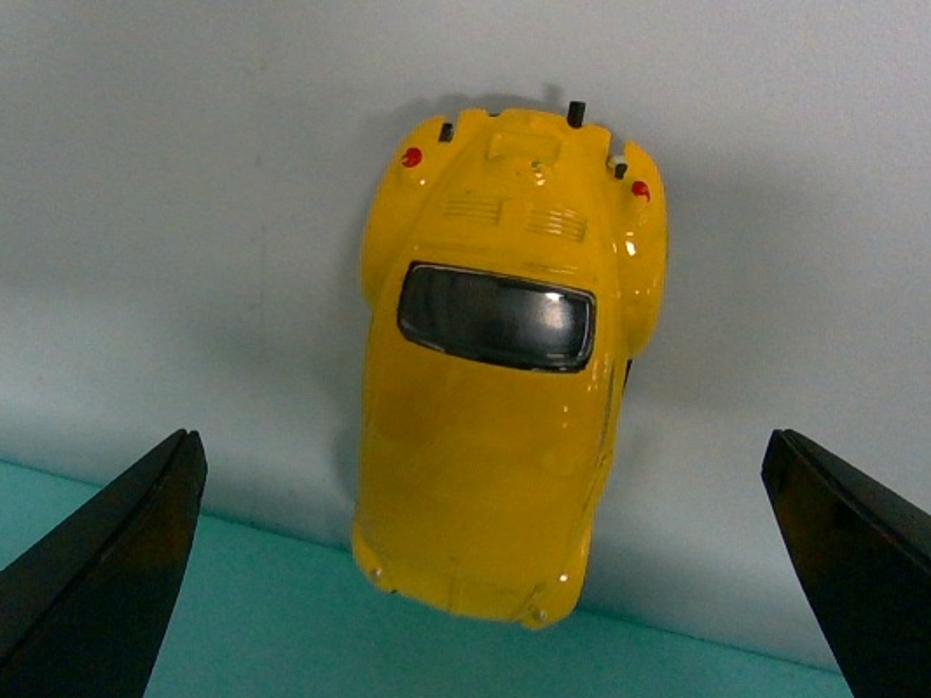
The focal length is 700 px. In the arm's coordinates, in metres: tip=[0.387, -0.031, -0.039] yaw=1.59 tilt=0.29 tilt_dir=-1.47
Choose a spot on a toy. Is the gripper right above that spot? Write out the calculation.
Toy: at (512, 260)
Spot straight below the gripper: (470, 435)
Error right in the image ~ 0.003 m
Error up in the image ~ 0.027 m
Image right, in the arm's axes = (cos(yaw), sin(yaw)) = (cos(1.59), sin(1.59)) = (-0.019, 1.000)
Image up, in the arm's axes = (-sin(yaw), cos(yaw)) = (-1.000, -0.019)
Move = error right * image right + error up * image up = 0.003 * (-0.019, 1.000) + 0.027 * (-1.000, -0.019) = (-0.027, 0.002) m
Target = tip + move = (0.387, -0.031) + (-0.027, 0.002) = (0.360, -0.029) m
Distance to move = sqrt((-0.027)**2 + 0.002**2) = 0.027 m
Lined up (within 0.02 m)? 0.027 >= 0.02, so no
